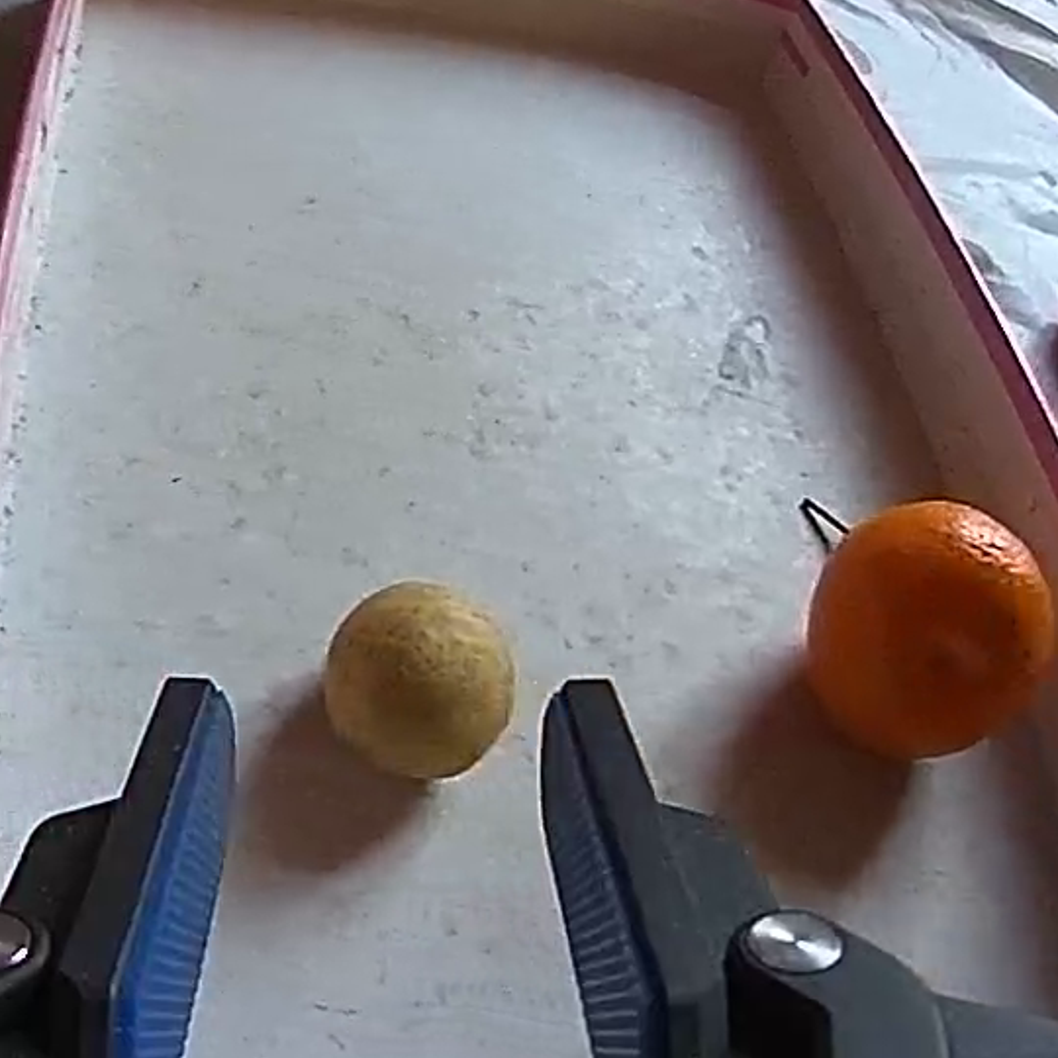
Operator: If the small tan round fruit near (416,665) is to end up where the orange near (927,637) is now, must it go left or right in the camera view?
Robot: Right.
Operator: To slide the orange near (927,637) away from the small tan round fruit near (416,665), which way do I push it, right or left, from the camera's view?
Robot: Right.
